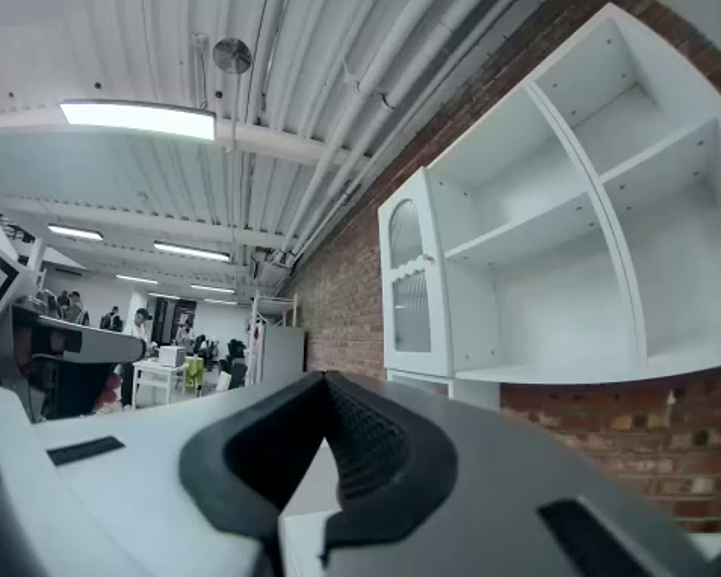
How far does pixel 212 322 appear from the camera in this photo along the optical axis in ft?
13.628

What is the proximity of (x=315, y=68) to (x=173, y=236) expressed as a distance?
11.343 feet

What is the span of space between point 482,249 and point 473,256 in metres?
0.045

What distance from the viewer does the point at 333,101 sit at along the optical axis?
1.287m

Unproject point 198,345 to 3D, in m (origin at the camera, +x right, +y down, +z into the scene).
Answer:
(-3.181, 1.220, 3.870)

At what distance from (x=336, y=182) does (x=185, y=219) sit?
2.560m

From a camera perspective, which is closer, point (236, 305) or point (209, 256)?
point (209, 256)

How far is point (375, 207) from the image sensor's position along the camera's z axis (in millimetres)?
1593

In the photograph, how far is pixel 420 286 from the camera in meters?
0.688

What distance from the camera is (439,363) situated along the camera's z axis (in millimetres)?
583

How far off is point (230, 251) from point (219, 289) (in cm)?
104.5

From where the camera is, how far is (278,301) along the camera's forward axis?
3.462m

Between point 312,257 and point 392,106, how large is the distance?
2.260 meters

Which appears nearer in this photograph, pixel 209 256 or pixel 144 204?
pixel 144 204

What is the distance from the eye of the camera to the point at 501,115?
45.7 centimetres

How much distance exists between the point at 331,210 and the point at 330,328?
43.36 inches

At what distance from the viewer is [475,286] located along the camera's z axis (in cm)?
66.7

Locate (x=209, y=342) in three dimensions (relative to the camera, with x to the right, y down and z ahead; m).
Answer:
(-3.042, 1.175, 4.042)

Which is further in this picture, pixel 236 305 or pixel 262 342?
pixel 236 305

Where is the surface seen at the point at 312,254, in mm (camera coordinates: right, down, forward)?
(-655, -460, 3020)

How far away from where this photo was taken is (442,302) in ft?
1.957

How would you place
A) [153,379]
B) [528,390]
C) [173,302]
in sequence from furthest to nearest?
[173,302], [153,379], [528,390]

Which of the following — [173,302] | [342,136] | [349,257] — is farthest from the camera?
[173,302]
